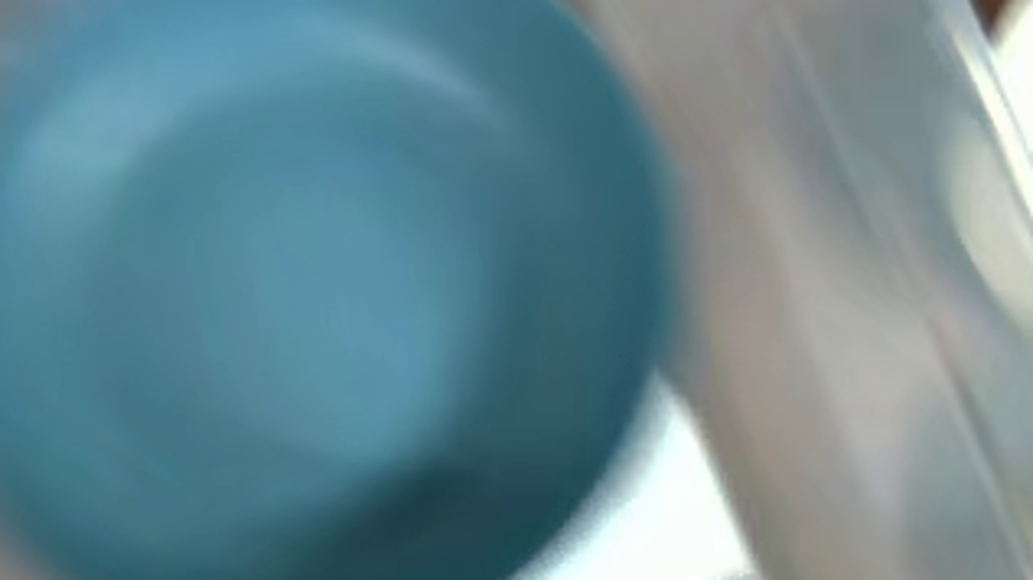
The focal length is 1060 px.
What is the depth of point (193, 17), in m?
0.309
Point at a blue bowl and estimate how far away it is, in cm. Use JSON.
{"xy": [301, 259], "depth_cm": 32.9}
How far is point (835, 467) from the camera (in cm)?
33.6
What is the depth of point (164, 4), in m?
0.306
